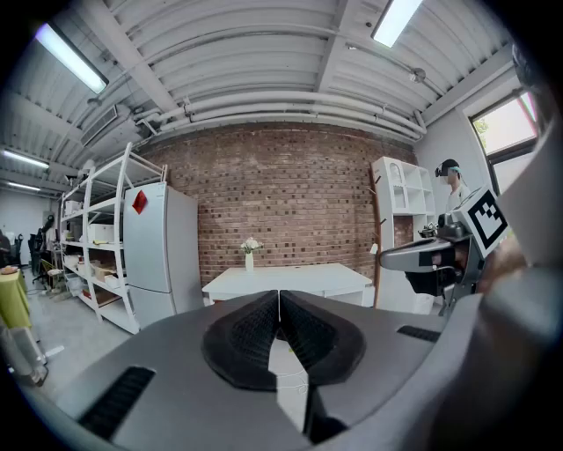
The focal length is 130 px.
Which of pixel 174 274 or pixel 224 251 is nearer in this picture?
pixel 174 274

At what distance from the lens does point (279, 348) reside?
1062mm

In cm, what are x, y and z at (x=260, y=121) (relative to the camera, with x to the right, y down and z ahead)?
(-24.7, -138.0, 150.0)

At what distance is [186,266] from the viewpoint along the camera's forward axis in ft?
3.528

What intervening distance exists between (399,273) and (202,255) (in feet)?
7.213

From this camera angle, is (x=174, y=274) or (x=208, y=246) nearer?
(x=174, y=274)

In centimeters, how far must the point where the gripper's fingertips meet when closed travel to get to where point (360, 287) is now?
104.5

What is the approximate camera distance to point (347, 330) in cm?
5.1

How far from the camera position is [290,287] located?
0.873 m

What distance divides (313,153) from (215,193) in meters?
1.276

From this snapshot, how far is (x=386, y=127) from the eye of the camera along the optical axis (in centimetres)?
141.7

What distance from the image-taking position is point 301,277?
3.460 ft

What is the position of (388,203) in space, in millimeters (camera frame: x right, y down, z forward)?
(1226, -246, 1246)

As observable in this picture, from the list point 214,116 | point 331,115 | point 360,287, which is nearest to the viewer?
point 360,287

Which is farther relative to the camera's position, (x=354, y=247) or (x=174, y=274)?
(x=354, y=247)

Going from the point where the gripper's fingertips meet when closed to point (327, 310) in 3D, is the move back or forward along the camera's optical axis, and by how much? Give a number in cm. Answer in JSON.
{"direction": "back", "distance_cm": 3.9}

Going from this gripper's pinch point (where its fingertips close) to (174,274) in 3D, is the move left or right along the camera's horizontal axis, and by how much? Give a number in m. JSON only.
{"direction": "left", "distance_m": 0.867}

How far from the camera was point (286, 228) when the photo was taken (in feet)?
4.741

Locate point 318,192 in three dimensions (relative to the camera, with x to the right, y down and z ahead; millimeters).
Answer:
(456, -385, 1480)

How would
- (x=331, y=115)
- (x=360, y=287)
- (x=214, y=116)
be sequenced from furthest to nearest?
(x=331, y=115) → (x=214, y=116) → (x=360, y=287)

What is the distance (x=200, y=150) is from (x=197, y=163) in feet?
0.645

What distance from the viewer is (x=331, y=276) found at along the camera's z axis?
103.9cm

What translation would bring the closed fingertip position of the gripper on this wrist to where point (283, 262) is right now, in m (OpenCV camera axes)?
(0.038, 0.355, 1.317)

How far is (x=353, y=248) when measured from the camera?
146.8 centimetres

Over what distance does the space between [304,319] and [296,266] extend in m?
1.388

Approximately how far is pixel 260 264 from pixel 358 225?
1247mm

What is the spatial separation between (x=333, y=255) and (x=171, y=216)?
5.417 feet
